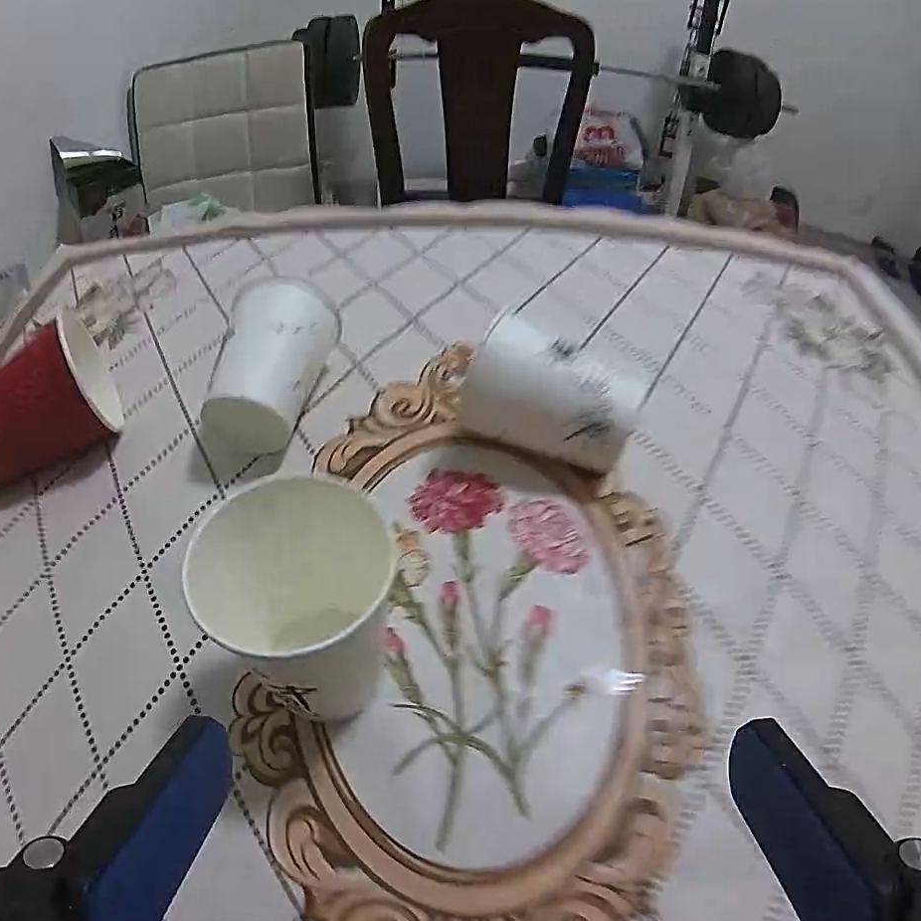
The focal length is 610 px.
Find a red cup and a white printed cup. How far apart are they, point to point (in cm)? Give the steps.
Red cup: at (49, 400), depth ≈ 28.5 cm
White printed cup: at (530, 391), depth ≈ 30.5 cm
Offset in the image plane ≈ 27.6 cm
Depth offset = 30.5 - 28.5 = 2.0 cm
Total distance = sqrt(offset in the image plane^2 + depth offset^2) = sqrt(27.6^2 + 2.0^2) = 27.7 cm
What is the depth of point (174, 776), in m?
0.094
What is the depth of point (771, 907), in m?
0.210
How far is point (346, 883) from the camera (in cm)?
21.6
